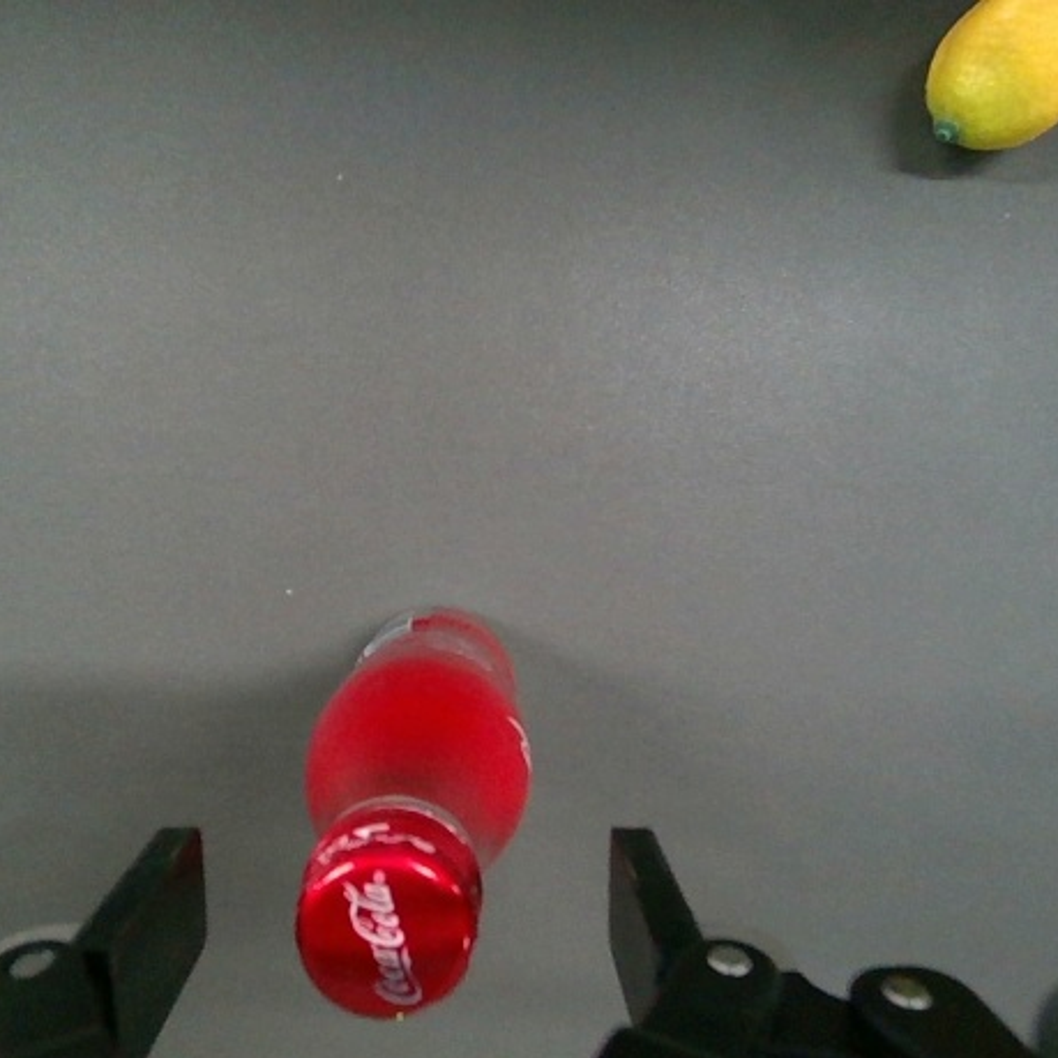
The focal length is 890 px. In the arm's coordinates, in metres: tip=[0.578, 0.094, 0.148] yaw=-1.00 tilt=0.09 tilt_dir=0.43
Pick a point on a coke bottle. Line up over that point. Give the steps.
Coke bottle: pixel (411, 807)
Where the gripper would land: (395, 859)
Gap right in the image ≈ 0.004 m
Gap up in the image ≈ 0.018 m
Image right, in the arm's axes = (cos(yaw), sin(yaw)) = (cos(-1.00), sin(-1.00)) = (0.540, -0.841)
Image up, in the arm's axes = (-sin(yaw), cos(yaw)) = (0.841, 0.540)
Move = gap right · image right + gap up · image up = 0.004 · (0.540, -0.841) + 0.018 · (0.841, 0.540) = (0.017, 0.006) m
Target = tip + move = (0.578, 0.094) + (0.017, 0.006) = (0.595, 0.100) m
Length of the move = √(0.017² + 0.006²) = 0.018 m
Lined up to begin with (within 0.02 m)? 0.018 < 0.02, so yes
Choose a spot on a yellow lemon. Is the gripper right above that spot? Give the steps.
Yellow lemon: pixel (1052, 65)
Where the gripper would land: (395, 859)
Gap right in the image ≈ 0.193 m
Gap up in the image ≈ 0.189 m
Image right, in the arm's axes = (cos(yaw), sin(yaw)) = (cos(-1.00), sin(-1.00)) = (0.540, -0.841)
Image up, in the arm's axes = (-sin(yaw), cos(yaw)) = (0.841, 0.540)
Move = gap right · image right + gap up · image up = 0.193 · (0.540, -0.841) + 0.189 · (0.841, 0.540) = (0.263, -0.060) m
Target = tip + move = (0.578, 0.094) + (0.263, -0.060) = (0.841, 0.034) m
Length of the move = √(0.263² + (-0.060)²) = 0.270 m
Lined up (within 0.02 m)? 0.270 ≥ 0.02, so no
